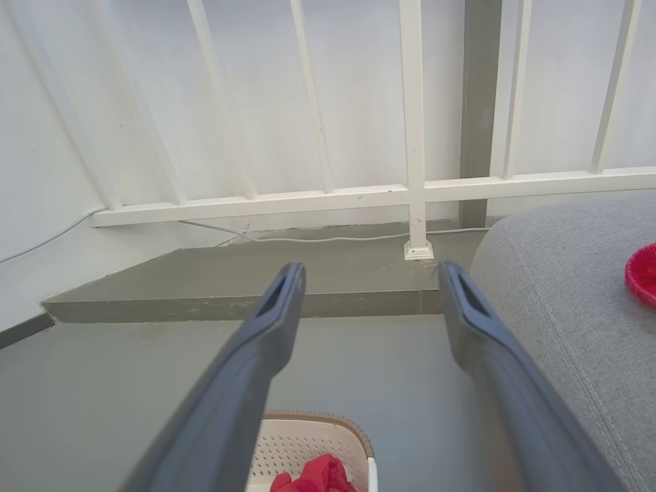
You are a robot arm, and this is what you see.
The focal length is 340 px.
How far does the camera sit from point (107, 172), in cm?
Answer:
Approx. 88.9 centimeters
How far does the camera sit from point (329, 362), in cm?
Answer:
Approx. 68.4 centimeters
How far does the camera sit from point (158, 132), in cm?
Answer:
Approx. 79.5 centimeters
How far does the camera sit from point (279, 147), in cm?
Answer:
Approx. 99.6 centimeters
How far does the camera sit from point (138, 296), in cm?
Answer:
Approx. 88.4 centimeters
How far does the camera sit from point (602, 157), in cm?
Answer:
Approx. 62.9 centimeters
